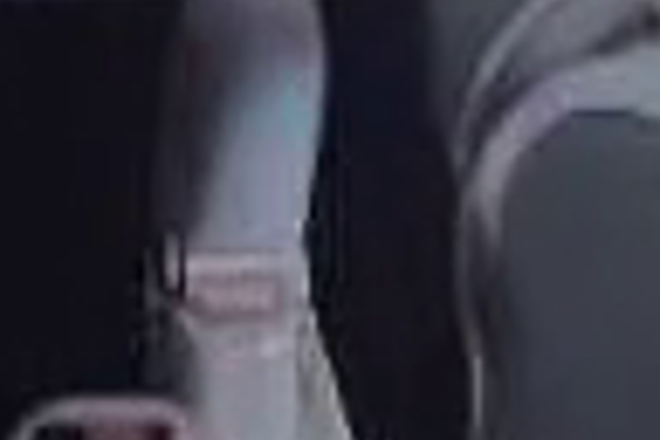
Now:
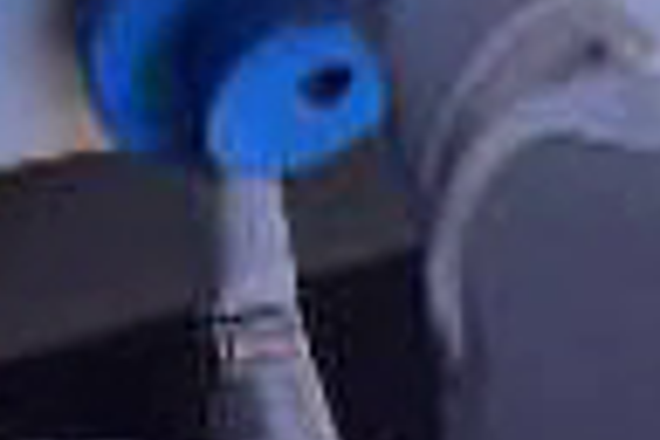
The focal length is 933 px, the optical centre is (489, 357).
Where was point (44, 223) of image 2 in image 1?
out of view
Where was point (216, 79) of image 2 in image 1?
out of view
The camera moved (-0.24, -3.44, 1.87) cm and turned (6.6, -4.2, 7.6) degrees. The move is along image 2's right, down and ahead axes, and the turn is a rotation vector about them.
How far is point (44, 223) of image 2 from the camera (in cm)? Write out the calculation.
Match in image 1: out of view, so can't triangulate
Depth by eye ≈ 17.4 cm
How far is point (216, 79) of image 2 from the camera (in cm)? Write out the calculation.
Match in image 1: out of view, so can't triangulate
Depth by eye ≈ 11.7 cm
